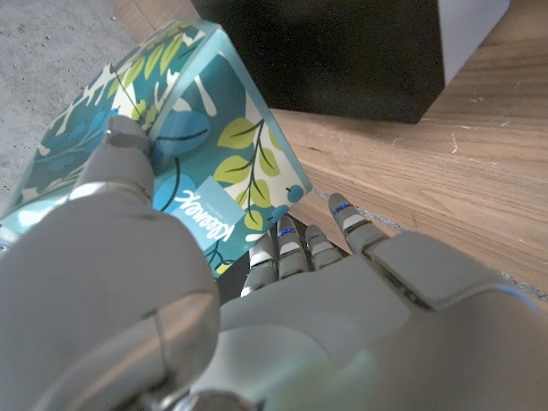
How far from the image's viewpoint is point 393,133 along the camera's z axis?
0.801 ft

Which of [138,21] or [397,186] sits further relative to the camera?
[138,21]

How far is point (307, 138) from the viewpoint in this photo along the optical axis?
390 mm

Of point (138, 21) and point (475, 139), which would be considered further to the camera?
point (138, 21)

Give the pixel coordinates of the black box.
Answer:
(360, 57)

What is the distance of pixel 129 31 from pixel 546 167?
92.0cm

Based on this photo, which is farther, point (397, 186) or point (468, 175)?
point (397, 186)

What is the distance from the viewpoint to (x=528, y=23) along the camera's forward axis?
0.406ft

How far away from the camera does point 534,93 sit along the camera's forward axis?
0.458 feet

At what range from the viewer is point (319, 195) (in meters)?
0.531

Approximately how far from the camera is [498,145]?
0.176 meters

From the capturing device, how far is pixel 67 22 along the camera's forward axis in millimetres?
683

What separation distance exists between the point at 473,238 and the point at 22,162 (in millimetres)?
1011

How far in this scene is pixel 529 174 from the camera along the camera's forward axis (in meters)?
0.173

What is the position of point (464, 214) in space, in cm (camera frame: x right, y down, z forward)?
(19.1, 0.8, 24.8)

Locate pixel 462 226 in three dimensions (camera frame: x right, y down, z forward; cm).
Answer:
(20.0, 2.1, 26.1)
